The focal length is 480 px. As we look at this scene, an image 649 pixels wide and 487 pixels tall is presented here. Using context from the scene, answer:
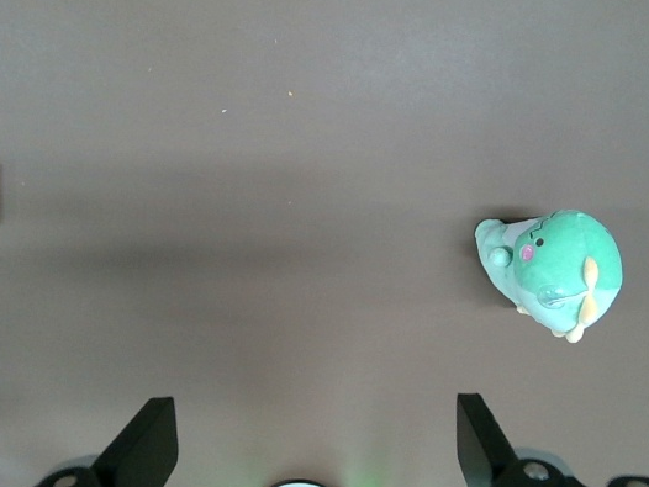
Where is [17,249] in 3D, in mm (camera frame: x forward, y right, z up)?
(641, -400, -8)

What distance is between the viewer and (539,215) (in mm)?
598

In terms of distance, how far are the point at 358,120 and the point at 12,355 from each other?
0.576 metres

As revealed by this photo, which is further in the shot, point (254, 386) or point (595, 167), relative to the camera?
point (254, 386)

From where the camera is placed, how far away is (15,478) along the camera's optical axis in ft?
2.449

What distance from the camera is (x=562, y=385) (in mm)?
667

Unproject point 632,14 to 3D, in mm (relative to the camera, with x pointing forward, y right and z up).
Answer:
(526, 358, 267)

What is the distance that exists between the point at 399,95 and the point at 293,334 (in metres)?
0.344

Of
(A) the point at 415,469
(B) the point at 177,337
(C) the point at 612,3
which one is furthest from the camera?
(A) the point at 415,469

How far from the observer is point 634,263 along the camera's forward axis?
0.611 m

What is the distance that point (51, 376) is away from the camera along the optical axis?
69.4cm

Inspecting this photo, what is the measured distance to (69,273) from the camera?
648 millimetres

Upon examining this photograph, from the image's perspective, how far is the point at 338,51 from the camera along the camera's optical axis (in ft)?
1.816

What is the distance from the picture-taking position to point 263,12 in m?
0.545

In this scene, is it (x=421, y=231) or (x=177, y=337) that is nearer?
(x=421, y=231)

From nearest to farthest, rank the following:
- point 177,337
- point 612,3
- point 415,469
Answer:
1. point 612,3
2. point 177,337
3. point 415,469

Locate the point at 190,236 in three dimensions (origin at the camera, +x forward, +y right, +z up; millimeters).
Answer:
(626, -172, 10)

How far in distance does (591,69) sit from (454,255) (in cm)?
27.9

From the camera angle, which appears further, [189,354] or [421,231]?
[189,354]

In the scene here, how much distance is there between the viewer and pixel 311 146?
0.586 meters

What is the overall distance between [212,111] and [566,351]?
57.1 centimetres

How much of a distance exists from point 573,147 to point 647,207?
0.131 m

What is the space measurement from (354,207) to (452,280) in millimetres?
163
